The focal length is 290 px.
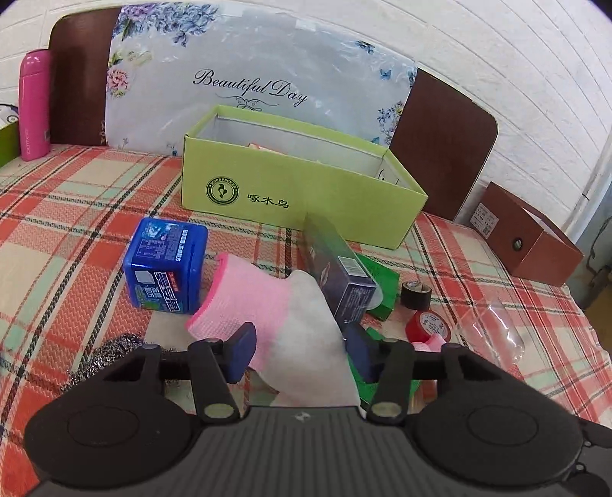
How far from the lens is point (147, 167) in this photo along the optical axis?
0.35 m

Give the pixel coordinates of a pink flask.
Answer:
[35,103]

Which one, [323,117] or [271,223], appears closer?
[271,223]

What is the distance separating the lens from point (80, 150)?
0.35 metres

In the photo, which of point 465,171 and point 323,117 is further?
point 465,171

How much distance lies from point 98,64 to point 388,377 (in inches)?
21.44

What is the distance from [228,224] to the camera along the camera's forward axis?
307 mm

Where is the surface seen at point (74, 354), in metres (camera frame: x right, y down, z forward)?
(-0.165, 0.069, 0.148)

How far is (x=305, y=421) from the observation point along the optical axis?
2.27 inches

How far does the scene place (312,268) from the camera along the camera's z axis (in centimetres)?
25.6

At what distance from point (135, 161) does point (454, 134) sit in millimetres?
536

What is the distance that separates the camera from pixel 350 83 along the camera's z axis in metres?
0.37

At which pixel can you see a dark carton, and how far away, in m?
[340,275], 0.195 m

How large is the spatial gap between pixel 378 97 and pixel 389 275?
28.6cm

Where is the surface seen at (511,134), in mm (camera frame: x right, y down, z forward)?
(445, -265, 440)

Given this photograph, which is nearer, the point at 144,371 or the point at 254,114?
the point at 144,371

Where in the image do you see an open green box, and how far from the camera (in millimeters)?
(291, 187), 296 millimeters

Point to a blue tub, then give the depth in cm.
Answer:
(165, 268), 17.6 cm

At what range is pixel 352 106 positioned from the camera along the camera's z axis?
393mm

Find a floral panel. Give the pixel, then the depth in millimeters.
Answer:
(245, 77), 352 millimeters

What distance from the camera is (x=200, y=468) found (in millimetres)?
41

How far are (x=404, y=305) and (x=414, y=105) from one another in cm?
33.0

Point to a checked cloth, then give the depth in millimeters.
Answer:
[77,214], 244 millimeters
